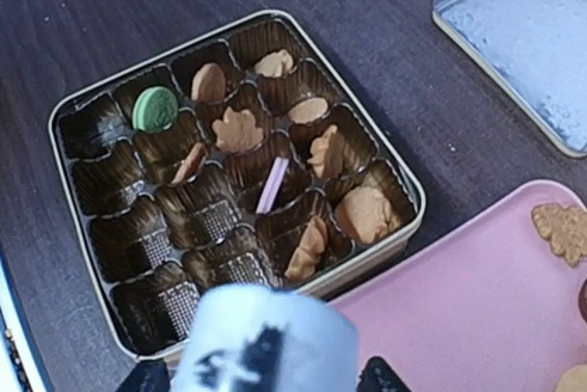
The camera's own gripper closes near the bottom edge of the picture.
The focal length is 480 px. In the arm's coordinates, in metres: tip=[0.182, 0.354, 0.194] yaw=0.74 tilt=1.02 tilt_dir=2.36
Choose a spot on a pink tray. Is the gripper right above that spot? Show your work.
Pink tray: at (476, 322)
Where the gripper would land: (261, 381)
Error right in the picture ~ 0.114 m
Error up in the picture ~ 0.036 m
Picture right, in the arm's axes = (cos(yaw), sin(yaw)) = (cos(0.74), sin(0.74)) = (0.738, 0.674)
Picture up, in the arm's axes = (-sin(yaw), cos(yaw)) = (-0.674, 0.738)
Move = error right * picture right + error up * picture up = 0.114 * (0.738, 0.674) + 0.036 * (-0.674, 0.738) = (0.060, 0.103) m
New position = tip + move = (0.182, 0.354) + (0.060, 0.103) = (0.242, 0.457) m
Length of the move = sqrt(0.060**2 + 0.103**2) = 0.119 m
Lined up (within 0.02 m)? 0.119 >= 0.02, so no
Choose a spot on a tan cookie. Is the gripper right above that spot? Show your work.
Tan cookie: at (573, 235)
Where the gripper would land: (261, 381)
Error right in the picture ~ 0.190 m
Error up in the picture ~ 0.077 m
Picture right, in the arm's axes = (cos(yaw), sin(yaw)) = (cos(0.74), sin(0.74)) = (0.738, 0.674)
Picture up, in the arm's axes = (-sin(yaw), cos(yaw)) = (-0.674, 0.738)
Move = error right * picture right + error up * picture up = 0.190 * (0.738, 0.674) + 0.077 * (-0.674, 0.738) = (0.088, 0.185) m
New position = tip + move = (0.182, 0.354) + (0.088, 0.185) = (0.270, 0.539) m
Length of the move = sqrt(0.088**2 + 0.185**2) = 0.205 m
Lined up (within 0.02 m)? 0.205 >= 0.02, so no
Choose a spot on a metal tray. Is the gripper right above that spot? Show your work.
Metal tray: at (573, 59)
Where the gripper would land: (261, 381)
Error right in the picture ~ 0.261 m
Error up in the picture ~ 0.234 m
Picture right, in the arm's axes = (cos(yaw), sin(yaw)) = (cos(0.74), sin(0.74)) = (0.738, 0.674)
Picture up, in the arm's axes = (-sin(yaw), cos(yaw)) = (-0.674, 0.738)
Move = error right * picture right + error up * picture up = 0.261 * (0.738, 0.674) + 0.234 * (-0.674, 0.738) = (0.035, 0.349) m
New position = tip + move = (0.182, 0.354) + (0.035, 0.349) = (0.217, 0.703) m
Length of the move = sqrt(0.035**2 + 0.349**2) = 0.351 m
Lined up (within 0.02 m)? 0.351 >= 0.02, so no
